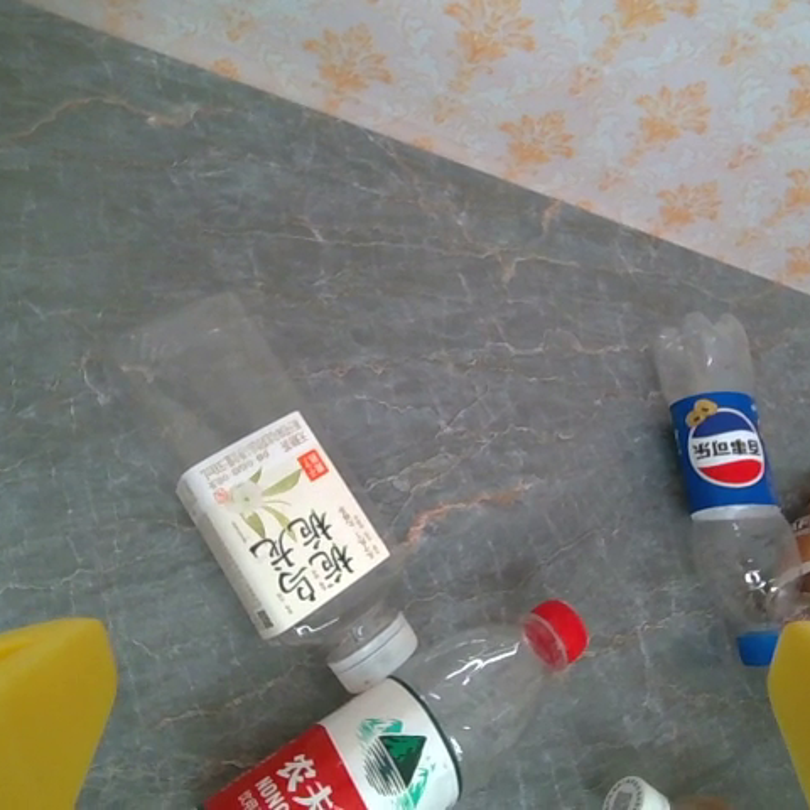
The maximum extent of the white-capped bottle located at (280, 513) is roughly 21.2 cm.
Between the blue-labelled bottle located at (741, 535) and the white-capped bottle located at (280, 513), the one that lies farther from the camera is the blue-labelled bottle.
The white-capped bottle located at (280, 513) measures 6.8 cm across.
Straight-line distance, the white-capped bottle located at (280, 513) to the blue-labelled bottle located at (741, 535): 28.0 cm.
